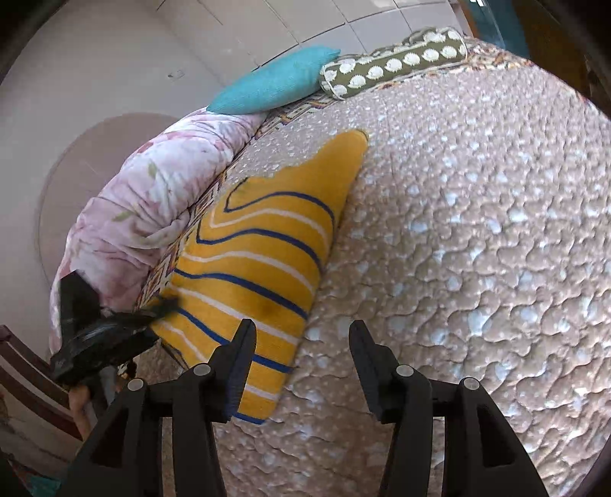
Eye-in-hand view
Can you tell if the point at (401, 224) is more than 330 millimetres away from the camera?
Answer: No.
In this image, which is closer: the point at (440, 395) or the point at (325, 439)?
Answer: The point at (440, 395).
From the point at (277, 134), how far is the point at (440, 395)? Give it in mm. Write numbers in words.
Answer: Six hundred twenty millimetres.
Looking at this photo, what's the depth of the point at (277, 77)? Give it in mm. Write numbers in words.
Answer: Four hundred ninety-six millimetres.
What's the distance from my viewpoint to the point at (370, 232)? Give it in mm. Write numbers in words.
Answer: One hundred ninety-nine millimetres.
